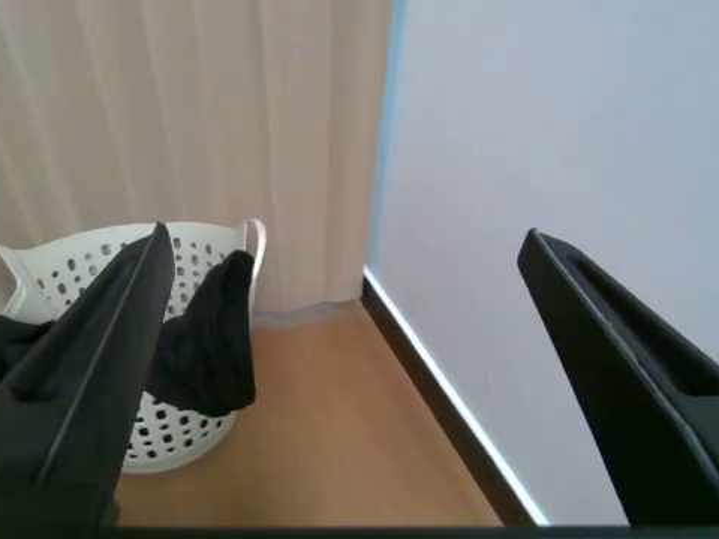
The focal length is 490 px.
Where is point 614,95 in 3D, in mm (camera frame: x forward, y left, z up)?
(523, -258, 178)

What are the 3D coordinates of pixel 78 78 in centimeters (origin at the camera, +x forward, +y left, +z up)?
(71.2, 43.1, 29.4)

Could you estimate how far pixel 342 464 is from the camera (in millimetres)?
912

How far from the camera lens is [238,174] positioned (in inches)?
35.96

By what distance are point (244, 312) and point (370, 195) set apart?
46.5 cm

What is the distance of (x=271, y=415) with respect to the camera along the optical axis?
97.8 cm

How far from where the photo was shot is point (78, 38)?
679 mm

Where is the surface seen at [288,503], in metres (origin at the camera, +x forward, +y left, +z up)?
(0.842, 0.124, -0.408)

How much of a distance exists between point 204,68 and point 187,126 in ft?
0.340

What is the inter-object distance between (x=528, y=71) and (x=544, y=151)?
0.334ft

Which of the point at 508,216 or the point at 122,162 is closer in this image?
the point at 508,216

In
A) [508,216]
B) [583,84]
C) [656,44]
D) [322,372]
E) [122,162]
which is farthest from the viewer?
[322,372]

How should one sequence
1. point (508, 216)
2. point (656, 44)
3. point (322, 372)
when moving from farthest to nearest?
point (322, 372) → point (508, 216) → point (656, 44)

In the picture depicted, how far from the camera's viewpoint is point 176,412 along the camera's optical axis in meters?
0.745

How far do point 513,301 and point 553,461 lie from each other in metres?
0.235

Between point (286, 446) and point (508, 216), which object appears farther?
point (286, 446)

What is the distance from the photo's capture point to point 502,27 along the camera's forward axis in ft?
2.129

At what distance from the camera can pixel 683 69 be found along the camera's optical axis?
459 millimetres

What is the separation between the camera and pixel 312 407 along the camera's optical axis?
3.287ft

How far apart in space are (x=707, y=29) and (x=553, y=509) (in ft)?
2.084

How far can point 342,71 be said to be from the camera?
872 mm

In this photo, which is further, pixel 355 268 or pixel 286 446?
pixel 355 268

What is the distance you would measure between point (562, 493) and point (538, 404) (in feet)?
0.414
